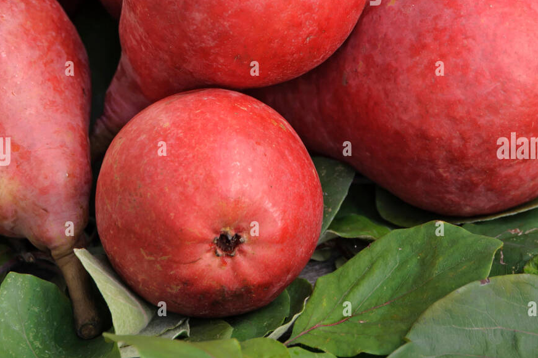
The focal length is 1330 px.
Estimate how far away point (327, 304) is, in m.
0.362
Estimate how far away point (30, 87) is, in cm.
37.1
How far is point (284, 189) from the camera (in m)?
0.349
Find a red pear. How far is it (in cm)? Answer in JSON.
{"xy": [461, 85], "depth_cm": 36.9}
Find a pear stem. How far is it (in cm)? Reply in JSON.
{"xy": [81, 296], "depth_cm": 36.1}
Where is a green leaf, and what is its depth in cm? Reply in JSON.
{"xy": [505, 341], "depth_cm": 34.6}
